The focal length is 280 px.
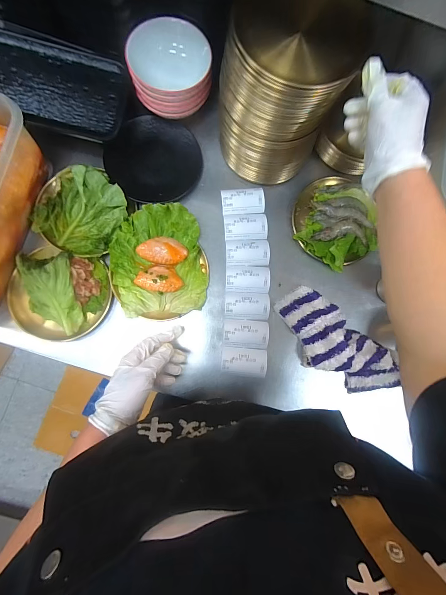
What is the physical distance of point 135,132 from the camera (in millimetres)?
518

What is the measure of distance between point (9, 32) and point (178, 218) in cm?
37.8

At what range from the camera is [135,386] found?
0.367m

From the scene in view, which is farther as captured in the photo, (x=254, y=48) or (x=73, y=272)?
(x=73, y=272)

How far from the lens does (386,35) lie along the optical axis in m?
0.559

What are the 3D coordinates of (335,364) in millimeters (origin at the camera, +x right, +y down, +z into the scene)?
(188, 111, 472)

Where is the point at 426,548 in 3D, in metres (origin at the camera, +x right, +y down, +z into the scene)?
(0.108, 0.134, 0.151)

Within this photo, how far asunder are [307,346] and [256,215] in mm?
252

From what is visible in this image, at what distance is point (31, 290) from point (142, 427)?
32.2 cm

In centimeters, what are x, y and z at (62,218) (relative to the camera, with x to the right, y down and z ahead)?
(-27.1, -13.4, 48.0)

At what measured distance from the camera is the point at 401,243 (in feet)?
0.978

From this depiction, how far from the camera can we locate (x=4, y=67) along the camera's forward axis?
0.442 meters

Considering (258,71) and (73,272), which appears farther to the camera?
(73,272)

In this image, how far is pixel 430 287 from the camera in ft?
0.909

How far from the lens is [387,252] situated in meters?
0.314

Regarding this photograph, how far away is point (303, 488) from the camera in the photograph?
18.2cm

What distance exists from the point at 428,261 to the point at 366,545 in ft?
0.803

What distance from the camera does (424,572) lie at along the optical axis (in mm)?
142

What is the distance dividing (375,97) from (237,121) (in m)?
0.204

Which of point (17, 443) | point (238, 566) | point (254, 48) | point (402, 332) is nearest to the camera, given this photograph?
point (238, 566)

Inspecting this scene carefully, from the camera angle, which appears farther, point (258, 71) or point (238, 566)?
point (258, 71)

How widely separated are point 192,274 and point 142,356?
0.176 metres

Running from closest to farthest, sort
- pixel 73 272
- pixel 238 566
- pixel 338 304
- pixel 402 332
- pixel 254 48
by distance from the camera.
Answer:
pixel 238 566, pixel 402 332, pixel 254 48, pixel 73 272, pixel 338 304
